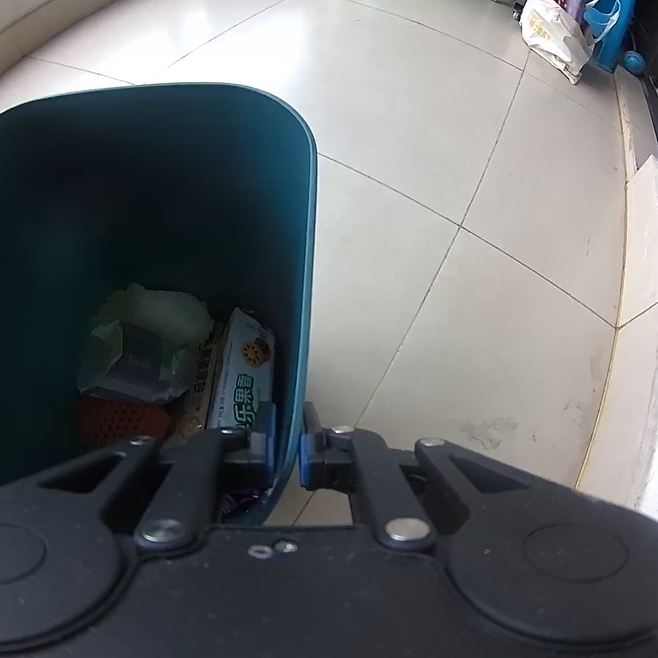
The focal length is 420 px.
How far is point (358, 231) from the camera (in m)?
0.506
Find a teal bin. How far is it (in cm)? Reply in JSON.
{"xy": [186, 187], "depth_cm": 22.9}
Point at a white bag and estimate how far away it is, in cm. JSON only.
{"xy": [551, 31], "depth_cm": 70.5}
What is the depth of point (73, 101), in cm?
17.1
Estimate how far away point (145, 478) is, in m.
0.080
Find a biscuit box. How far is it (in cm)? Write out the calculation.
Location: (248, 353)
Edges: (219, 367), (272, 377)
Span in the image = √((272 − 219)² + (377 − 367)²) = 54 px
Real span ≈ 4.2 cm
Depth = focal length × real span / span in the image = 420 × 4.2 / 54 = 32.7 cm
